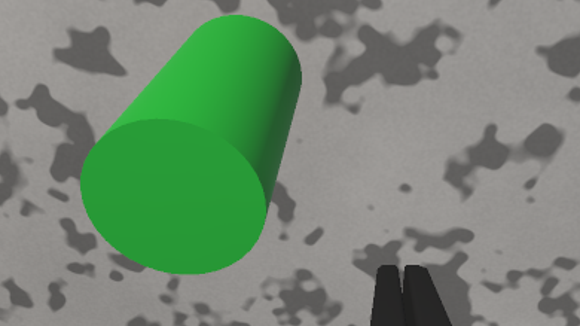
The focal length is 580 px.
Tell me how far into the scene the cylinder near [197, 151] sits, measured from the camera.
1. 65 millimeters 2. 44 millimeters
1
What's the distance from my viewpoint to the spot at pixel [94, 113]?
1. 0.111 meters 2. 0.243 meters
1
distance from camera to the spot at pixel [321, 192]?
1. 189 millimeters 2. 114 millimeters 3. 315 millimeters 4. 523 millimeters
2
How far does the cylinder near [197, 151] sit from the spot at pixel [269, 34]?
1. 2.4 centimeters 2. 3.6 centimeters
2
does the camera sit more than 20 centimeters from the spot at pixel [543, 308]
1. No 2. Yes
1
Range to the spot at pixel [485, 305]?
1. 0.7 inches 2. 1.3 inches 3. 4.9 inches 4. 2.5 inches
3
